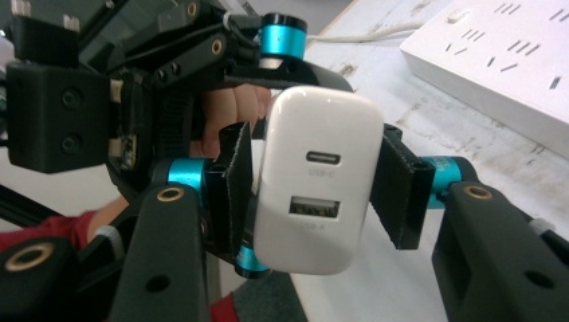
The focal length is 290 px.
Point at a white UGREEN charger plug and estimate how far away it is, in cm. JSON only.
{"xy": [325, 125], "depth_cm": 8.4}
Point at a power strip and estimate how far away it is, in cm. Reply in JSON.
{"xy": [486, 51], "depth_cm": 18.3}
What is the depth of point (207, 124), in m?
0.171
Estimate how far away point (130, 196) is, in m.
0.146
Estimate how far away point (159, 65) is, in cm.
13.8
